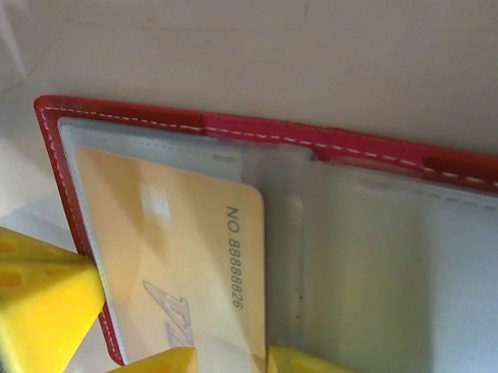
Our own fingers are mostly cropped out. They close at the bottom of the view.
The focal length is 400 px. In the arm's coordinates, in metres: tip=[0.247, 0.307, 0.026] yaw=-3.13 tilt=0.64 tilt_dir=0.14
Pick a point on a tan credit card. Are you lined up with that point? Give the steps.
Tan credit card: at (168, 244)
Where the gripper would land, going straight down: (238, 360)
Offset right in the image ≈ -0.021 m
Offset up in the image ≈ 0.025 m
Image right, in the arm's axes = (cos(yaw), sin(yaw)) = (cos(-3.13), sin(-3.13)) = (-1.000, -0.012)
Image up, in the arm's axes = (-sin(yaw), cos(yaw)) = (0.012, -1.000)
Move = offset right × image right + offset up × image up = -0.021 × (-1.000, -0.012) + 0.025 × (0.012, -1.000) = (0.021, -0.025) m
Target = tip + move = (0.247, 0.307) + (0.021, -0.025) = (0.268, 0.282) m
Length of the move = √(0.021² + (-0.025)²) = 0.033 m
Lined up (within 0.02 m)? 0.033 ≥ 0.02, so no
